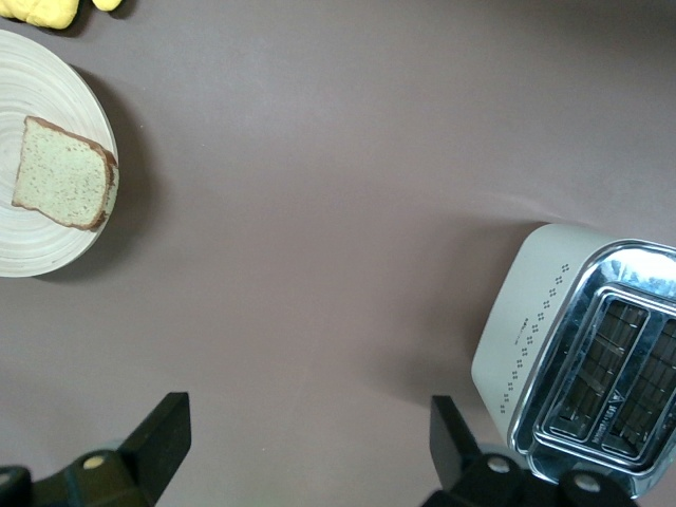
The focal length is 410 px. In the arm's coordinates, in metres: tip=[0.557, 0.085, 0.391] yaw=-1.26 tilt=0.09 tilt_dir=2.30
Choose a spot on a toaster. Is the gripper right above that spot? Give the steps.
Toaster: pixel (577, 365)
Where the gripper would land: (353, 255)
Error right in the image ≈ 0.212 m
Error up in the image ≈ -0.076 m
Image right, in the arm's axes = (cos(yaw), sin(yaw)) = (cos(-1.26), sin(-1.26)) = (0.306, -0.952)
Image up, in the arm's axes = (-sin(yaw), cos(yaw)) = (0.952, 0.306)
Move = error right × image right + error up × image up = 0.212 × (0.306, -0.952) + (-0.076) × (0.952, 0.306) = (-0.007, -0.225) m
New position = tip + move = (0.557, 0.085) + (-0.007, -0.225) = (0.550, -0.140) m
Distance to move = √((-0.007)² + (-0.225)²) = 0.225 m
Lined up (within 0.02 m)? 0.225 ≥ 0.02, so no
